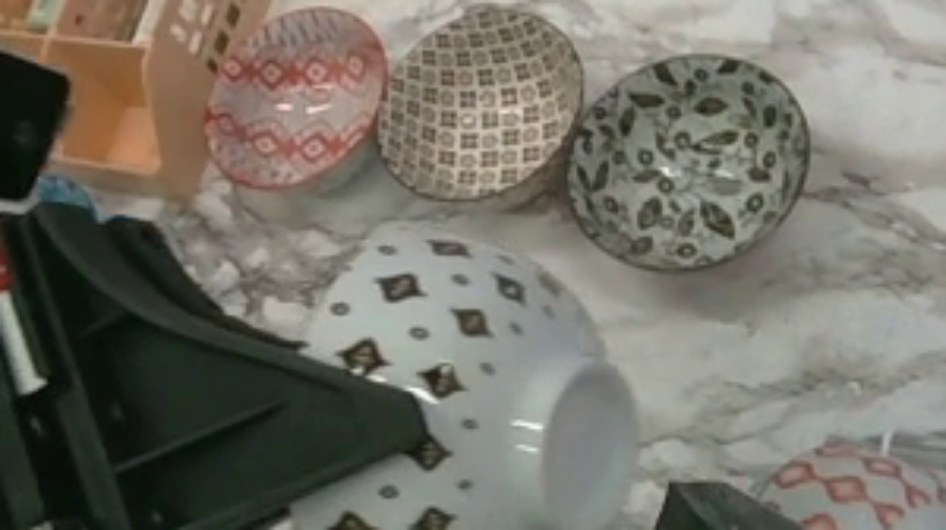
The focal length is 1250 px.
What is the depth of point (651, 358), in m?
0.635
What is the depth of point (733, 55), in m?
0.674
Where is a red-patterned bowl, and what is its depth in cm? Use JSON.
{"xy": [301, 86], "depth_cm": 76.4}
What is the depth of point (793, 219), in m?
0.628
